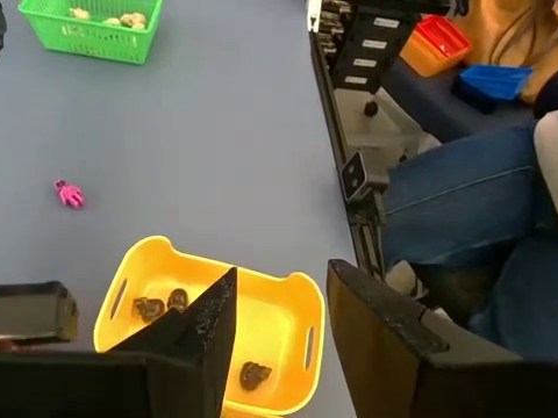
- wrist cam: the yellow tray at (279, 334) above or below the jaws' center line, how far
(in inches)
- down by 6.0 in
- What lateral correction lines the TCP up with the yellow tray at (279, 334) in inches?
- right by 1.0 in
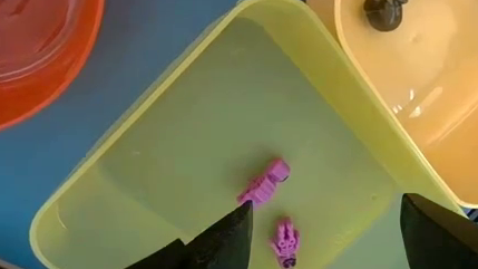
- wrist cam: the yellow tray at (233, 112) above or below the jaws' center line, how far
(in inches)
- up by 0.3 in
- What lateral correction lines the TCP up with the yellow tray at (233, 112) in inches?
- left by 1.5 in
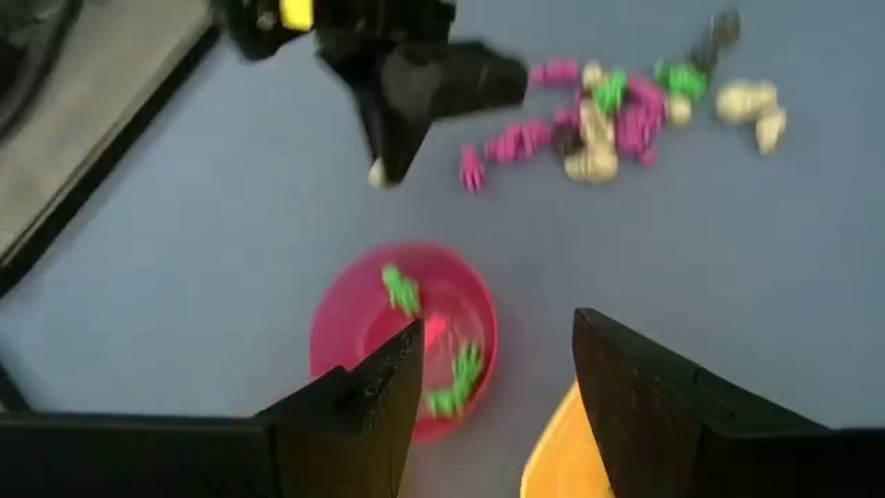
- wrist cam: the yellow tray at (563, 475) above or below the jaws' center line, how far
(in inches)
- down by 5.2 in
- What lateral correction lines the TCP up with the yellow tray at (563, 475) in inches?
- right by 2.0 in
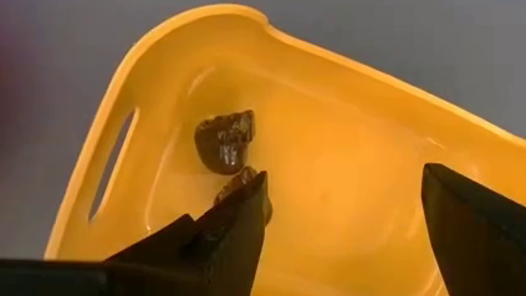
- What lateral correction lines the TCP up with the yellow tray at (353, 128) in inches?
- right by 0.5 in
